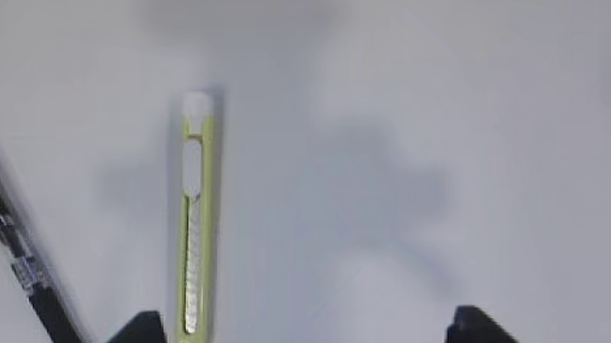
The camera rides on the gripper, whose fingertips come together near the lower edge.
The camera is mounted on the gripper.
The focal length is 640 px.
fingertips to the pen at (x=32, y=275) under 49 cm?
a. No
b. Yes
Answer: b
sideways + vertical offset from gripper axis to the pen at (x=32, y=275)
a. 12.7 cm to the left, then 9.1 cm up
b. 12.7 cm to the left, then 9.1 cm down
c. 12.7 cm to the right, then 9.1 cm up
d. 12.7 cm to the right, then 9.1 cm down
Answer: b
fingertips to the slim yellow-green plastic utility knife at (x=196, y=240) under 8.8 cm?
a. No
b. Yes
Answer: a
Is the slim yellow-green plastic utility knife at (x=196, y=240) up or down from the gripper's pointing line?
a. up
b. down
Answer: b
